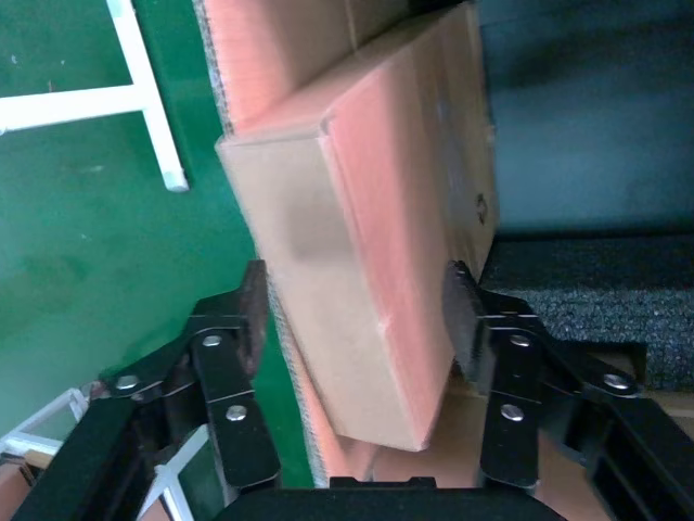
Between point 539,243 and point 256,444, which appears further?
point 539,243

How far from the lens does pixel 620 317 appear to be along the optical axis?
1.051 ft

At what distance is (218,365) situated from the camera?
0.11 metres

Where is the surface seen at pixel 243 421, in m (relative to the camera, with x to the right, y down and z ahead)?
(-0.020, 0.032, 0.091)

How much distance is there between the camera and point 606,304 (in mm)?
321

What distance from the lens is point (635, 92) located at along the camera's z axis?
34.7 cm

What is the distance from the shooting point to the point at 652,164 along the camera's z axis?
363mm

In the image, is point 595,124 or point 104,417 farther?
point 595,124

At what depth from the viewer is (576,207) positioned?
1.293ft

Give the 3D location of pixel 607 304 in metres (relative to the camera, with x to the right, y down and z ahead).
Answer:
(0.172, 0.029, 0.320)

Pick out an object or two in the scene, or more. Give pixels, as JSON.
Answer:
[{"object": "small cardboard box", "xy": [367, 216]}]

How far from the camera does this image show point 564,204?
39.6cm

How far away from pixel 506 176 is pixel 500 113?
52 mm

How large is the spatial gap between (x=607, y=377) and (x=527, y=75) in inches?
12.35

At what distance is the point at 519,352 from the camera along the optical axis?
0.12 metres

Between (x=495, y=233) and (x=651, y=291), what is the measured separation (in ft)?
0.44

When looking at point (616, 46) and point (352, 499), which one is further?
point (616, 46)

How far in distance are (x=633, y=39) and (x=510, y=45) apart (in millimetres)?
79
